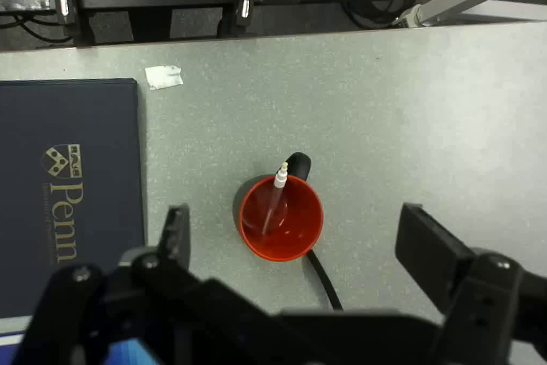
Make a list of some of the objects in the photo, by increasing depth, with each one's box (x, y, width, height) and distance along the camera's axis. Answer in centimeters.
1. white paper scrap: [145, 65, 38, 25], 46.3 cm
2. red mug: [236, 152, 88, 110], 46.9 cm

